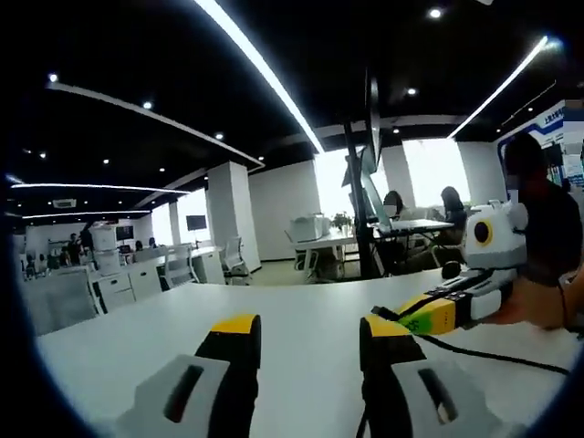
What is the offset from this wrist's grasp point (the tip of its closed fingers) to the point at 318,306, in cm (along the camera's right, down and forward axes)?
(3.1, 16.3, 34.8)

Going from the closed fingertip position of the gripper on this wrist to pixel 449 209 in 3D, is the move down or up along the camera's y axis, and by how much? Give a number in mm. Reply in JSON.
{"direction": "up", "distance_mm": 186}

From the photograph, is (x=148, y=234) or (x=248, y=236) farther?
(x=148, y=234)

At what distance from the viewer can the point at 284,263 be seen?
481.5 cm

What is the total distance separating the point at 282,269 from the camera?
4181mm

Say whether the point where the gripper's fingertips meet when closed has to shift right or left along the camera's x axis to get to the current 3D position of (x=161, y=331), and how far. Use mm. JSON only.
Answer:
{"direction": "left", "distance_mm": 375}

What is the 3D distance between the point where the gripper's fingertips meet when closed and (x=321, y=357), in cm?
21.7

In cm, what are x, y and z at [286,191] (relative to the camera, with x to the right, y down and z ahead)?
(-54.8, -89.2, 514.2)

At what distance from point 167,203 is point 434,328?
734.3 centimetres

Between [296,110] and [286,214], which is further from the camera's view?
[286,214]

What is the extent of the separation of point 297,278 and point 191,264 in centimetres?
184.0

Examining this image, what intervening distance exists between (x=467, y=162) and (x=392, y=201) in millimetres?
3756

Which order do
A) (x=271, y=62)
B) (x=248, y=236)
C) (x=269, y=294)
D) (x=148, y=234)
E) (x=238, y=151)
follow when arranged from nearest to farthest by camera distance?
(x=269, y=294) < (x=271, y=62) < (x=238, y=151) < (x=248, y=236) < (x=148, y=234)

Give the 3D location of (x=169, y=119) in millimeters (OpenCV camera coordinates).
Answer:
(-1917, -1447, 1864)

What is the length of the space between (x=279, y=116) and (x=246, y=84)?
41.63 inches

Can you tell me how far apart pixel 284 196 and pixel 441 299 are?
5165 millimetres

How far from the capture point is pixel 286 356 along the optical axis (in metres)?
0.274

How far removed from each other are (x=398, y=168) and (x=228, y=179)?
4038 mm

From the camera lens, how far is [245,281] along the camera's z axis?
3.490 m

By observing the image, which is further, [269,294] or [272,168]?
[272,168]

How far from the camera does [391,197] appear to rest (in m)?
2.209

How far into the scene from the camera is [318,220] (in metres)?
2.292

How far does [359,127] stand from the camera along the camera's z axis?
360.0 cm

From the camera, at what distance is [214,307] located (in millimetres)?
517

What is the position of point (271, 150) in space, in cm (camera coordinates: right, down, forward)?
(-88.2, -182.5, 445.2)

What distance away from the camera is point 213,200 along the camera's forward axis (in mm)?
4080

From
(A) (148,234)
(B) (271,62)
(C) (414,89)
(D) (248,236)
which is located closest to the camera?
(B) (271,62)
